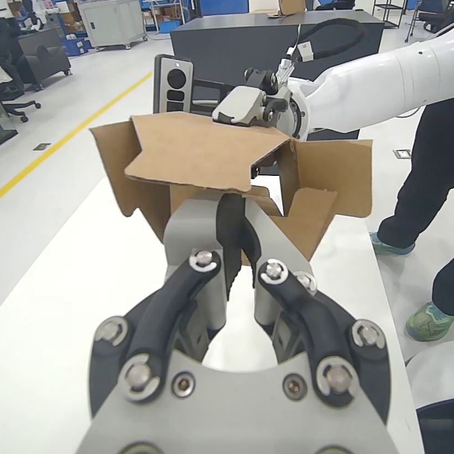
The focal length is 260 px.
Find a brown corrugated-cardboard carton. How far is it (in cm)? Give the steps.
Pixel: (158, 159)
Opposite edges: (105, 167), (371, 201)
Span in pixels = √((371 - 105)² + (201 - 167)²) = 268 px
True span ≈ 12.0 cm
Depth = focal length × true span / span in pixels = 260 × 12.0 / 268 = 11.6 cm
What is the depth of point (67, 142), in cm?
225.6
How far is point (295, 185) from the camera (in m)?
0.14
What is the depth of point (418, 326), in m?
0.93
